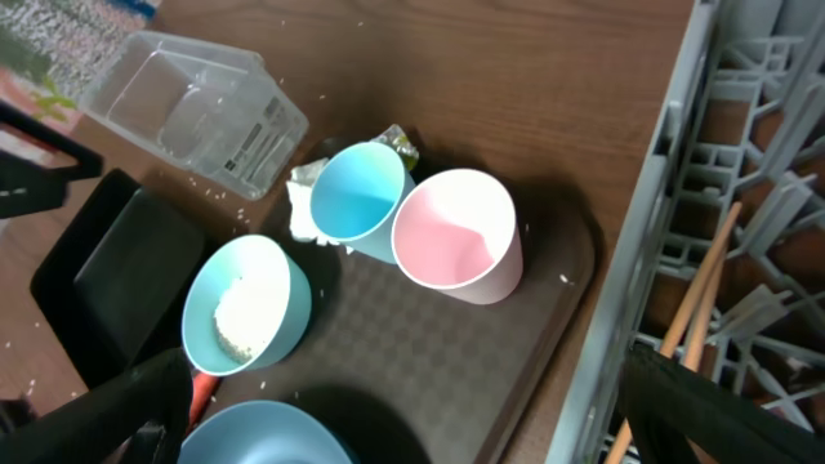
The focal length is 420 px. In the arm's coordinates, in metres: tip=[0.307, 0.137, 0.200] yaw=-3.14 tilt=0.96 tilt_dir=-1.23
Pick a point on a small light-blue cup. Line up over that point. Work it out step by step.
Small light-blue cup: at (250, 258)
Where the gripper would land: (549, 417)
Offset right in the image ≈ -0.246 m
Offset up in the image ≈ 0.137 m
Image right, in the arm's axes = (cos(yaw), sin(yaw)) = (cos(-3.14), sin(-3.14)) = (-1.000, -0.002)
Image up, in the arm's axes = (-sin(yaw), cos(yaw)) = (0.002, -1.000)
Move = offset right × image right + offset up × image up = -0.246 × (-1.000, -0.002) + 0.137 × (0.002, -1.000) = (0.246, -0.137) m
Target = tip + move = (0.307, 0.137) + (0.246, -0.137) = (0.553, 0.000) m
Length of the move = √(0.246² + (-0.137)²) = 0.282 m
Lined up already (within 0.02 m)? 0.282 ≥ 0.02, so no
